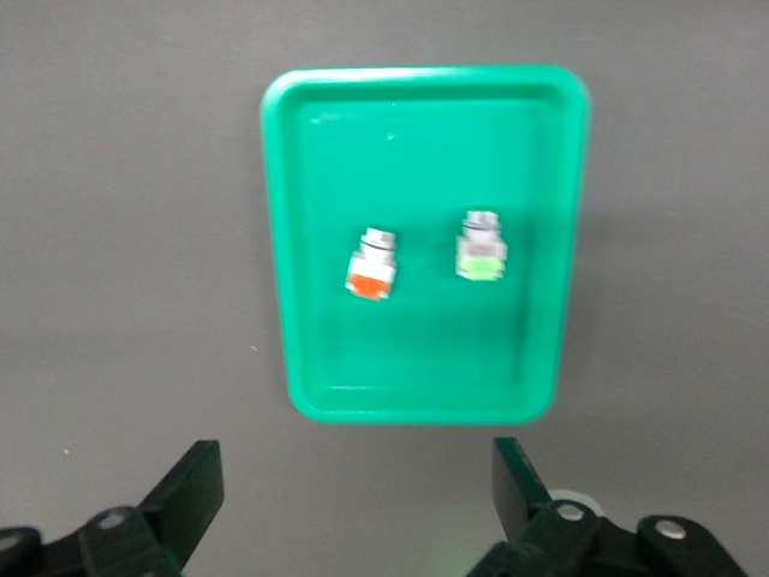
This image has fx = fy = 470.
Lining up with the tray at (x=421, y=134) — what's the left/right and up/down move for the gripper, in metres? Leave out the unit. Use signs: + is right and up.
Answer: 0.039, 0.179
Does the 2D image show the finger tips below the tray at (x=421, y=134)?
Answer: yes
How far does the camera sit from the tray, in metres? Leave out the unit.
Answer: 0.404
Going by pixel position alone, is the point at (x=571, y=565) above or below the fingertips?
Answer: below
